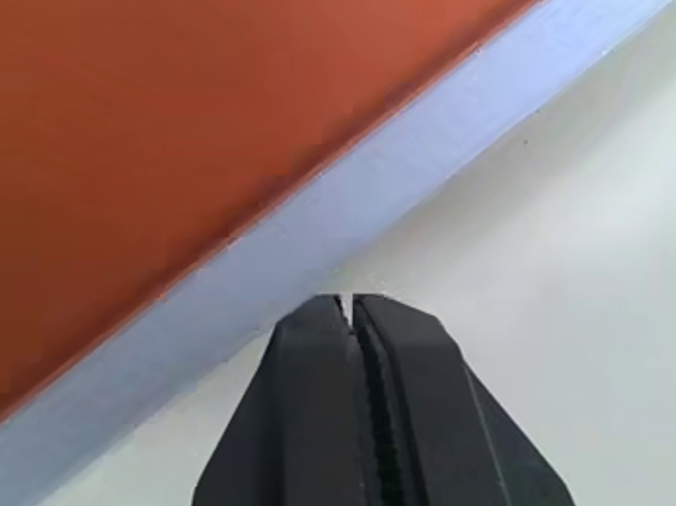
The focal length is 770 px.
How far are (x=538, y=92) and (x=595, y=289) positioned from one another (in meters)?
0.04

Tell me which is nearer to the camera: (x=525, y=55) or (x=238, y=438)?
(x=238, y=438)

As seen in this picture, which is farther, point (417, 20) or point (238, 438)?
point (417, 20)

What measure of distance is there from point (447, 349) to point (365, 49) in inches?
1.69

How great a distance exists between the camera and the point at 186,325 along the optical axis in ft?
0.29

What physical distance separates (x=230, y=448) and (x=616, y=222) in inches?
3.35

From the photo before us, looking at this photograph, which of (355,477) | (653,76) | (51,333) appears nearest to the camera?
(355,477)

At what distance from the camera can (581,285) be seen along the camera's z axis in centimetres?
12.8

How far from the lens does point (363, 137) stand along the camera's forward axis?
97 mm

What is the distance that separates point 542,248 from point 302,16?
0.06 m

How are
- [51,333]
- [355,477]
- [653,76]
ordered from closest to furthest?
[355,477] < [51,333] < [653,76]

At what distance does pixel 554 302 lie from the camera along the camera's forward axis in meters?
0.13

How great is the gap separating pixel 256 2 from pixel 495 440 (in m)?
0.06

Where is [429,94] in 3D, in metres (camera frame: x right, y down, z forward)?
(0.011, -0.020, 0.097)

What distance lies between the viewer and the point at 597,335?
0.421ft

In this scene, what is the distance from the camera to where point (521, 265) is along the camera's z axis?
12.6cm

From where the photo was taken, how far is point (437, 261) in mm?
122

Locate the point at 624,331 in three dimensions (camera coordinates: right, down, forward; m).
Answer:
(0.047, 0.013, 0.129)

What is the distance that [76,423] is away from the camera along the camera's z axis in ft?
0.28

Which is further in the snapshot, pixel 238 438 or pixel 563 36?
pixel 563 36

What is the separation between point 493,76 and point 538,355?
0.05m

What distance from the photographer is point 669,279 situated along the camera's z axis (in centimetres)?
13.1

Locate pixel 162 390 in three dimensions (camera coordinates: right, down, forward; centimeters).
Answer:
(-2.0, 1.6, 8.8)
